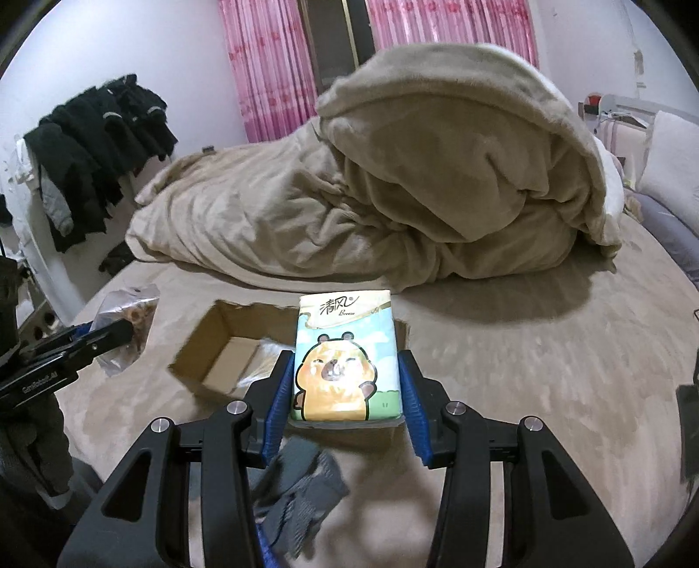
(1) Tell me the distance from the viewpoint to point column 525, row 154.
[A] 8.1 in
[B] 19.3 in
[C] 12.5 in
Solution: [A]
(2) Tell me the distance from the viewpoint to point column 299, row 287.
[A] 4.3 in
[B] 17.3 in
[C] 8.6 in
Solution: [B]
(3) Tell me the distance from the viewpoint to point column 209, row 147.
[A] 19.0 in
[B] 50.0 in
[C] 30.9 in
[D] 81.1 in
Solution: [C]
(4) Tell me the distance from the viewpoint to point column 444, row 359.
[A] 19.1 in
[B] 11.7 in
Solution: [B]
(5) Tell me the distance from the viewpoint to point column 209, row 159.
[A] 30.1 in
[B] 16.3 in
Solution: [A]
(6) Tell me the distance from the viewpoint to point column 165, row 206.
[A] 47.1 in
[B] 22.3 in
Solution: [B]
